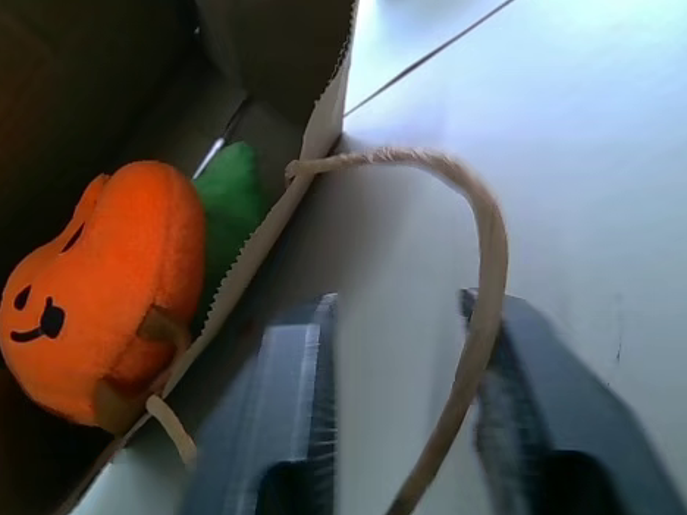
Judging by eye, the point at x=87, y=332 is 19.5 cm from the camera.
Of the green plush toy @ x=231, y=190 and the point at x=540, y=47, the one nearer the lens is the point at x=540, y=47.
The distance from the camera to the point at x=107, y=245 comes out to 19.9 cm.
Looking through the camera, the point at x=157, y=250 is about 19.7 cm away.
Subtracting the depth of the point at x=651, y=354 from that of the point at x=583, y=106 gives 5.6 cm.
From the lens, the point at x=495, y=324 is about 8.1 cm away.
The distance from the point at x=651, y=354 to the green plush toy @ x=231, y=190 is 17.1 cm.
Straight-line distance, the point at x=157, y=250 to the point at x=583, y=106: 14.3 cm.
